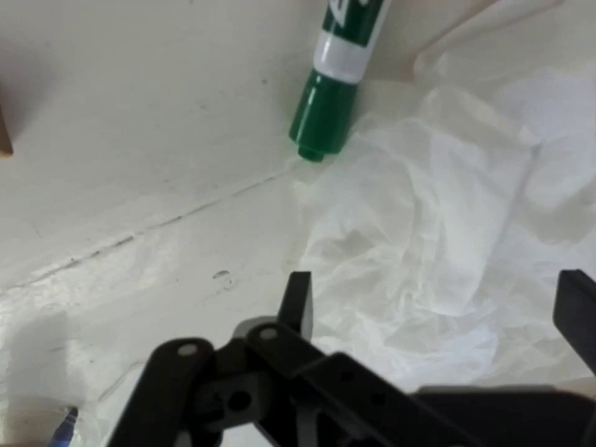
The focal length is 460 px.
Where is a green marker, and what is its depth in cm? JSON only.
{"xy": [330, 121], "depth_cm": 14.5}
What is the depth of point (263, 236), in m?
0.180
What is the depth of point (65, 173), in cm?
15.3
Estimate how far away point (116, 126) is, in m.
0.148
